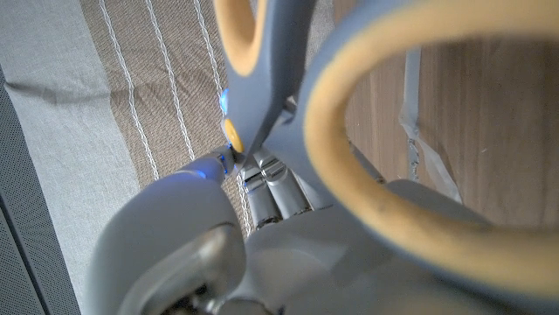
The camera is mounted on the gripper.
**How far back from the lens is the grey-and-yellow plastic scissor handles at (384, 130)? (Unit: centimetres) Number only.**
27.3

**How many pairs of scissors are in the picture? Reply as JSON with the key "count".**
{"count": 1}

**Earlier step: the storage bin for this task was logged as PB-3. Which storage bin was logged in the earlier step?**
Bin PB-3

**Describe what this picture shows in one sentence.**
A grey robotic hand is holding a pair of scissors with grey and yellow handles above a wooden surface and a brown and grey cloth with pale stitched lines.

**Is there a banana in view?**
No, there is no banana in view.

